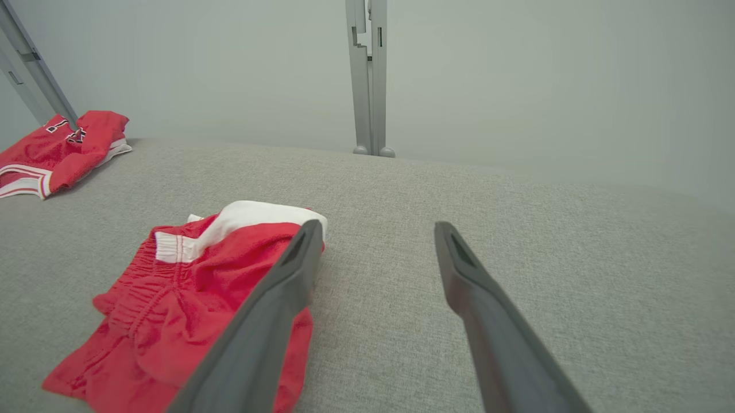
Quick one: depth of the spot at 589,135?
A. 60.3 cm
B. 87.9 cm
A.
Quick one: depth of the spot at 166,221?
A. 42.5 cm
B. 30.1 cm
B.
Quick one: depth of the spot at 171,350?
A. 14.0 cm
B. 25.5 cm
A.
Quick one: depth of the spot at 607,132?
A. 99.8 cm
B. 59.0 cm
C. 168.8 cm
B.
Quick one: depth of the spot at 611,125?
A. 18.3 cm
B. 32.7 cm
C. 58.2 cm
C.
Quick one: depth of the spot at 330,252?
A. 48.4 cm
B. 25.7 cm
B.
